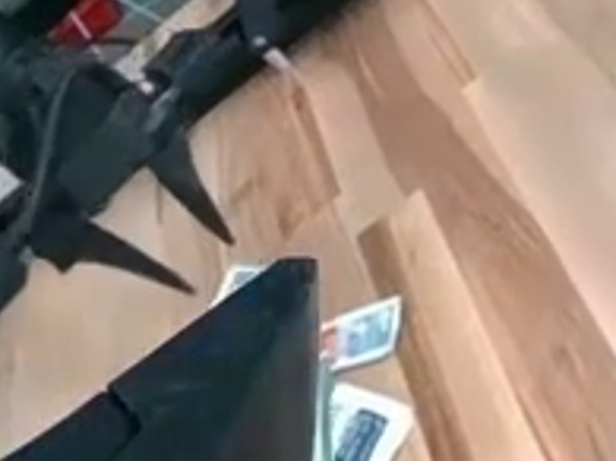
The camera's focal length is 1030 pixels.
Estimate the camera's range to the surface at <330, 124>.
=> 62.3 cm
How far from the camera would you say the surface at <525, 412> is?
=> 40.9 cm
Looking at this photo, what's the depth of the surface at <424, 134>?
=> 55.6 cm
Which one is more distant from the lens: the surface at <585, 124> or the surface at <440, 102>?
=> the surface at <440, 102>
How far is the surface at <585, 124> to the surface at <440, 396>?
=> 14.6 cm
